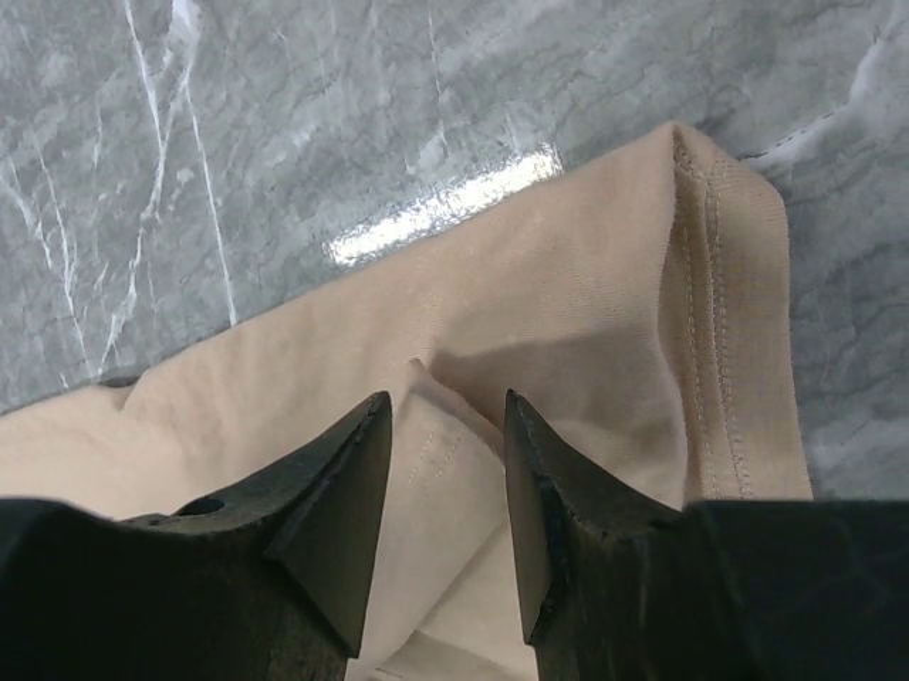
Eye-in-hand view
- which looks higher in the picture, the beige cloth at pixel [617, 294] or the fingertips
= the beige cloth at pixel [617, 294]
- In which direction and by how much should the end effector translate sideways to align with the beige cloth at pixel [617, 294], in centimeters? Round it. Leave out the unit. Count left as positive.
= -4
